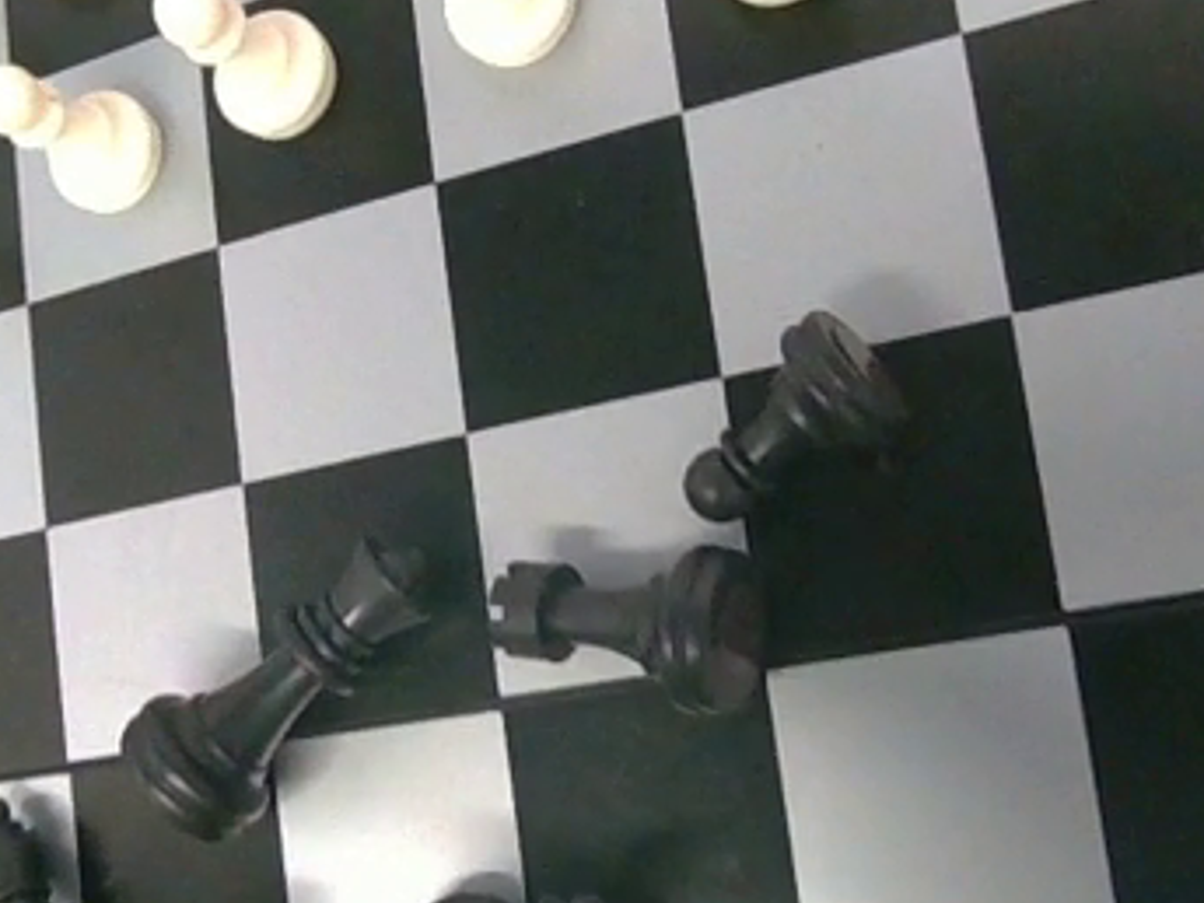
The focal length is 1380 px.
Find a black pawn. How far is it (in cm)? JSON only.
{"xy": [834, 397], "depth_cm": 13.6}
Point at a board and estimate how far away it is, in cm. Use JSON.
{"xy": [1139, 747], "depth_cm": 13.6}
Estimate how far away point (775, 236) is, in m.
0.152
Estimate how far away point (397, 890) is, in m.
0.163
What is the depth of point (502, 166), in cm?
16.4
